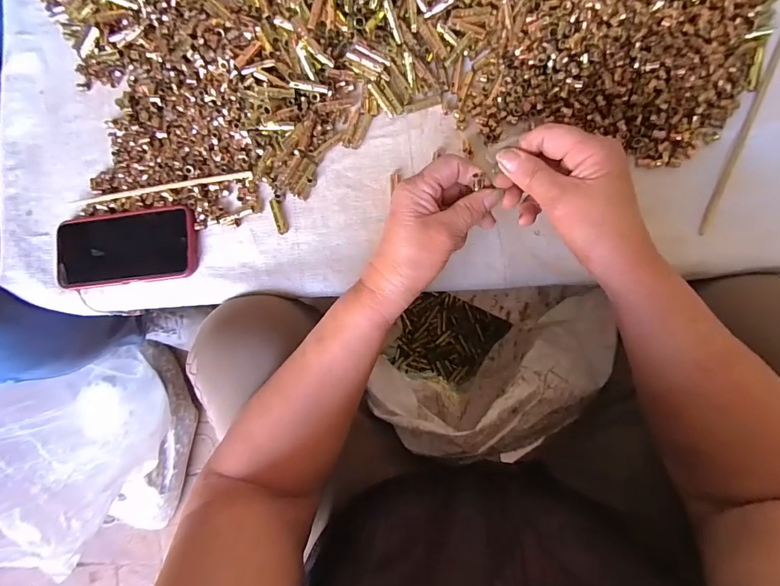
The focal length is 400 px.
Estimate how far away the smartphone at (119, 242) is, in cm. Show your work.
Edge pixels: (56, 256), (198, 240)
Actual size across the view: about 16.3 cm
Apparent size = sqrt((198 - 56)^2 + (256 - 240)^2) = 143 px
Distance = focal length * actual size / apparent size = 400 * 16.3 / 143 = 45.6 cm
